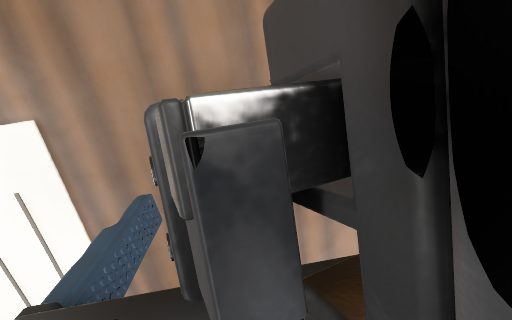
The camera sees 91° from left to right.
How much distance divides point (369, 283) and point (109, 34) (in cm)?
24.5

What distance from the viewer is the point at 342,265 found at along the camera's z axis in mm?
39

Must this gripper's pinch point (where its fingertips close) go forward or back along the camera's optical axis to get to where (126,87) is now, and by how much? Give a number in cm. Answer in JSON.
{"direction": "forward", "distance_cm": 6.4}

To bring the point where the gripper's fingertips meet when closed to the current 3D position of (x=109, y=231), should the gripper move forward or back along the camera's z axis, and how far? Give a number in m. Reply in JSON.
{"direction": "back", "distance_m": 0.033}

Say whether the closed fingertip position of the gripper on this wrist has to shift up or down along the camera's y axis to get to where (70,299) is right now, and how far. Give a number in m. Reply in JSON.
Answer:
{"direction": "down", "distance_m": 0.030}

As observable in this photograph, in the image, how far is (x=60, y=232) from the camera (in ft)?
0.813

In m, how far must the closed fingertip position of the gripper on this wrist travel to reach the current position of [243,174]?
0.132

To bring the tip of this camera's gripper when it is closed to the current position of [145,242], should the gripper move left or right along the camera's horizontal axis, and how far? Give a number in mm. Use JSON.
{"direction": "left", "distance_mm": 51}

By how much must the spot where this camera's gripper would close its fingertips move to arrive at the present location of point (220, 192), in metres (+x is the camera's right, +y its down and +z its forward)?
(0.004, -0.015, -0.131)

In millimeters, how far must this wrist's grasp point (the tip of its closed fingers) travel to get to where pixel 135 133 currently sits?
135

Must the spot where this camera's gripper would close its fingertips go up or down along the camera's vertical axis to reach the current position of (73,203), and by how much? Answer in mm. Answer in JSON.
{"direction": "down", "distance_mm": 24}

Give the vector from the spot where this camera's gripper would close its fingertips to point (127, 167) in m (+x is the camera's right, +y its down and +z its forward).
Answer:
(-0.115, -0.010, 0.087)

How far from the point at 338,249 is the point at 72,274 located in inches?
11.05

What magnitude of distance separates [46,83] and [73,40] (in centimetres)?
4.2

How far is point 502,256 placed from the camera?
0.068ft

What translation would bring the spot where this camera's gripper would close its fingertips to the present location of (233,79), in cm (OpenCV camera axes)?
(-1.4, -8.9, 7.4)

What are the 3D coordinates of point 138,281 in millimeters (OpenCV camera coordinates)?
(-131, 136, 284)

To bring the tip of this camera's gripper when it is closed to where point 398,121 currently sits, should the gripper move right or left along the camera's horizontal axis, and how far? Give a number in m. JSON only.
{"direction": "right", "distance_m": 0.020}

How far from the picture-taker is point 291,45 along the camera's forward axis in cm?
2.6

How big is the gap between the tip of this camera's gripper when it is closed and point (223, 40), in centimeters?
13.6
